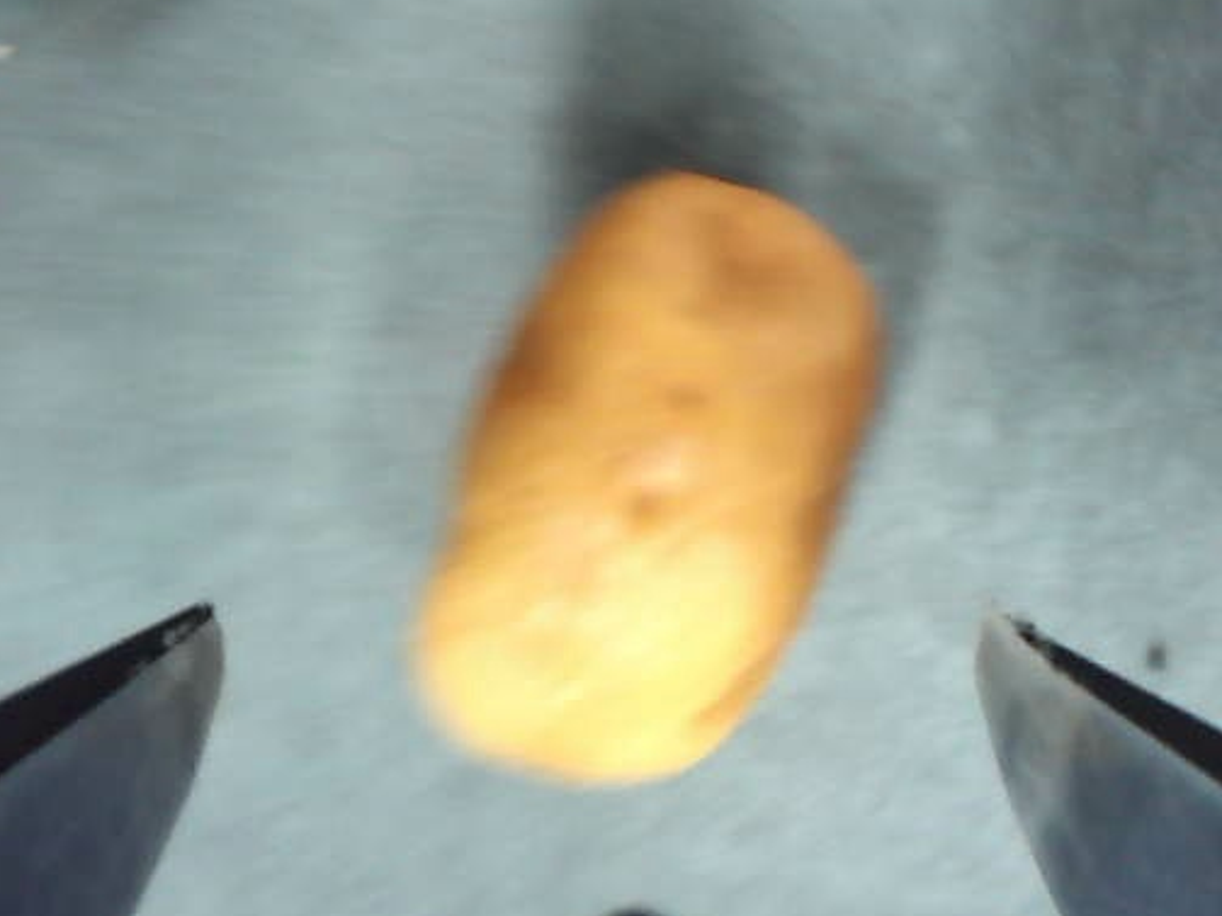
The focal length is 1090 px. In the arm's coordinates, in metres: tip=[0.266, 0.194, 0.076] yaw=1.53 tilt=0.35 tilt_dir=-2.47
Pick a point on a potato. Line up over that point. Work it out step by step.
Potato: pixel (657, 482)
Going straight down, the gripper lands at: (647, 601)
Error right in the image ≈ 0.001 m
Error up in the image ≈ 0.016 m
Image right, in the arm's axes = (cos(yaw), sin(yaw)) = (cos(1.53), sin(1.53)) = (0.041, 0.999)
Image up, in the arm's axes = (-sin(yaw), cos(yaw)) = (-0.999, 0.041)
Move = error right * image right + error up * image up = 0.001 * (0.041, 0.999) + 0.016 * (-0.999, 0.041) = (-0.016, 0.002) m
Goal = tip + move = (0.266, 0.194) + (-0.016, 0.002) = (0.250, 0.196) m
Length of the move = sqrt((-0.016)^2 + 0.002^2) = 0.016 m
Lined up before the move (within 0.02 m)? 0.016 < 0.02, so yes
